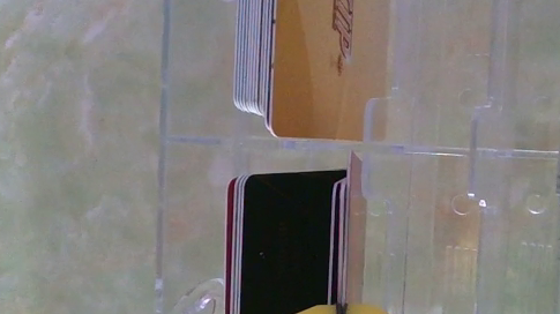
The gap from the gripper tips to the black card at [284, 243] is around 28 millimeters.
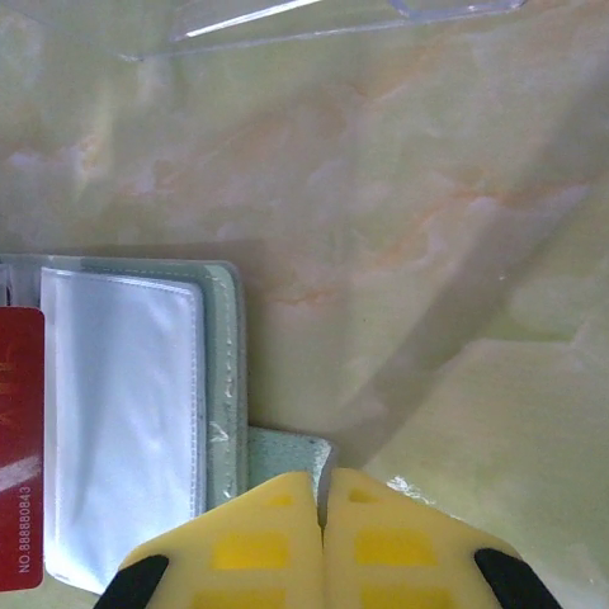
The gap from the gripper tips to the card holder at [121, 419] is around 70 millimeters.
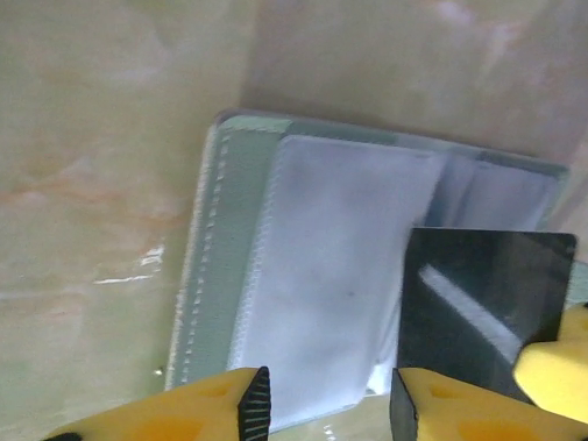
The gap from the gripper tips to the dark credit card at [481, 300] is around 78 millimeters.
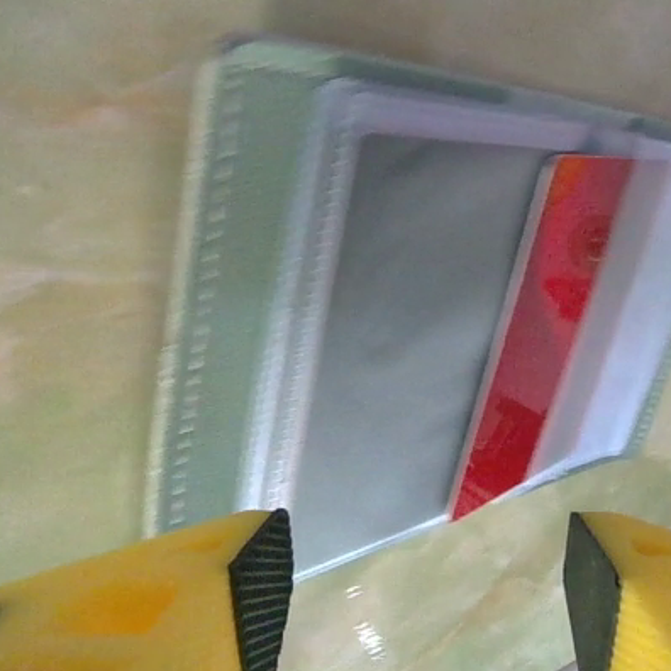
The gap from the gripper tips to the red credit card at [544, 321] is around 65 millimeters.
